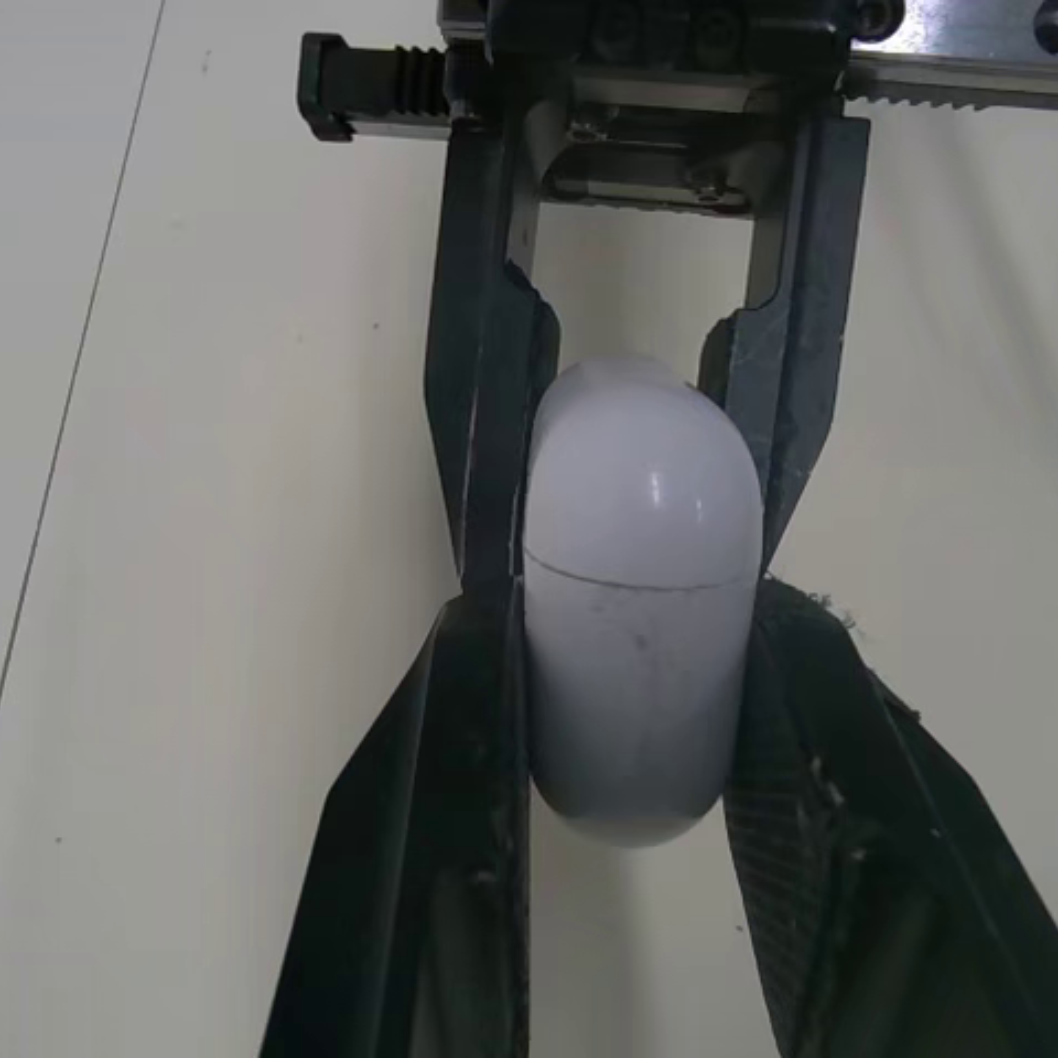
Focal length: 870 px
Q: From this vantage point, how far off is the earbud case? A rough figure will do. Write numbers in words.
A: Seven centimetres.
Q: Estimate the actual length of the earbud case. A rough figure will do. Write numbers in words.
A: Five centimetres.
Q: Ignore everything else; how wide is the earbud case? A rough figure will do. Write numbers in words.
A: Two centimetres.
